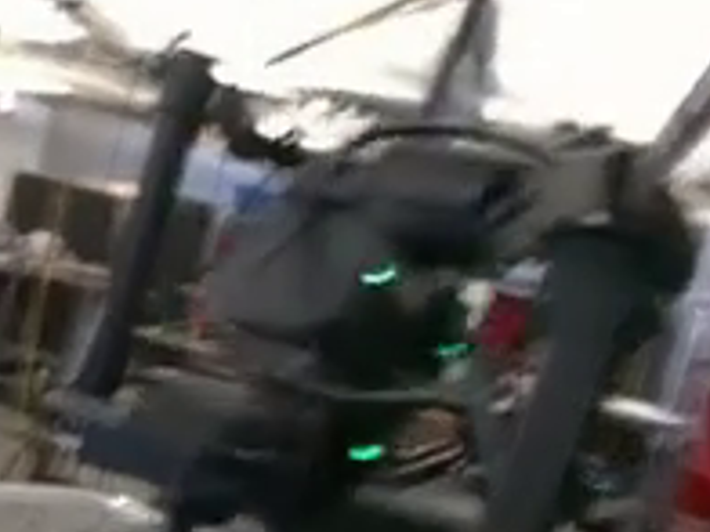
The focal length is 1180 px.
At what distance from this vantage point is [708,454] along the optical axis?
2.553 metres

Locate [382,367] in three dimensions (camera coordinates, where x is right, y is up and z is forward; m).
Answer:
(0.010, -0.045, 0.531)

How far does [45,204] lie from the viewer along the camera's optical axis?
5.198 m

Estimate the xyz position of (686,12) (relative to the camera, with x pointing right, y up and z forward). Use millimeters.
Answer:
(1189, 936, 4911)

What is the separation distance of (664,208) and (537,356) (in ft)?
0.362

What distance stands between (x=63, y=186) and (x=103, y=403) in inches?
162.69

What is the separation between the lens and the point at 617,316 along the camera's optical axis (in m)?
0.740

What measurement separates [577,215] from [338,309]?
0.210 meters

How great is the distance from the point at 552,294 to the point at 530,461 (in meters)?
0.100

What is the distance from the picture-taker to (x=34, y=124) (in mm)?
5194

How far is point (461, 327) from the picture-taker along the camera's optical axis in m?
0.558

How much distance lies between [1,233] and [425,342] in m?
4.864

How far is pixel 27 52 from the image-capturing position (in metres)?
5.210

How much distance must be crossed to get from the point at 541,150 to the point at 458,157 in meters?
0.044

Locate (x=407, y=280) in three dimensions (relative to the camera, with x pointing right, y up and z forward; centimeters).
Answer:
(2.0, -0.7, 52.4)

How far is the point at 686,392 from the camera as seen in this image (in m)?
2.708

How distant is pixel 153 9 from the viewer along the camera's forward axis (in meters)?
5.259

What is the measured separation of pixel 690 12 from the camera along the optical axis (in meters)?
4.914
